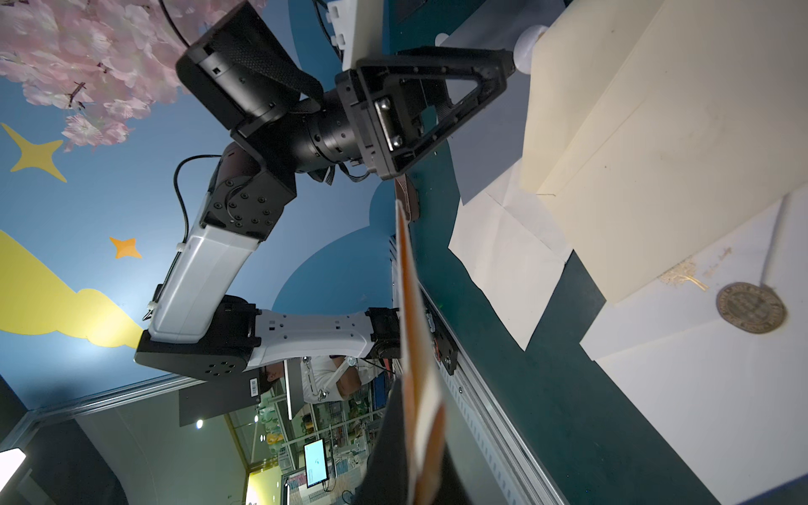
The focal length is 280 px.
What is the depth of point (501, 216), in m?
0.330
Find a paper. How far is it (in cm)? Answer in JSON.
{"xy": [509, 244], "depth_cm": 32.4}
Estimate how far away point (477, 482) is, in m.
0.496
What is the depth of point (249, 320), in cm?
40.8
